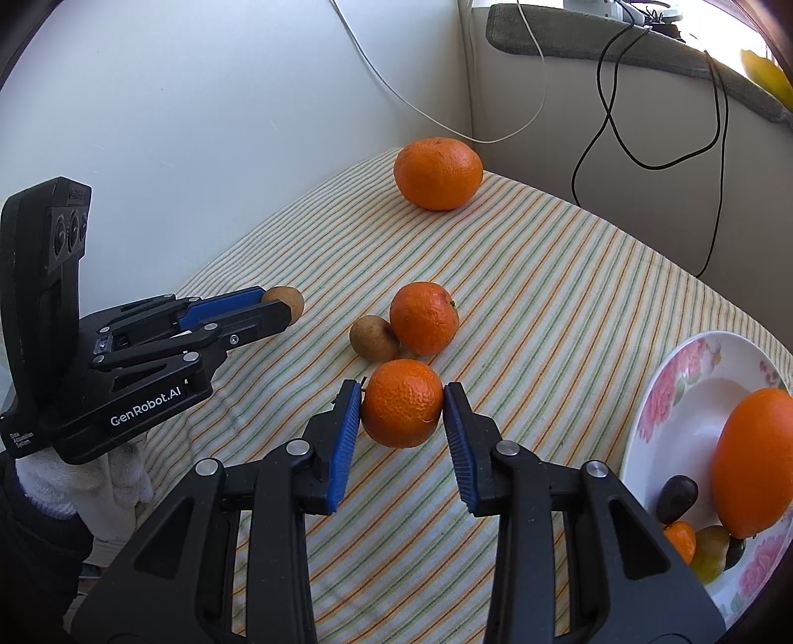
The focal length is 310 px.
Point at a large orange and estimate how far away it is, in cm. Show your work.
Location: (425, 320)
Edge pixels: (405, 285), (442, 349)
Span in the image = sqrt((442 - 405)^2 + (349 - 285)^2) = 74 px
Actual span ≈ 3.8 cm
Distance from the camera = focal length * actual span / span in the image = 310 * 3.8 / 74 = 15.9 cm
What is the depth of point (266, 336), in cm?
14.7
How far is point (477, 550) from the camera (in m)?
0.099
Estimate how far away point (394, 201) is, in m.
0.261
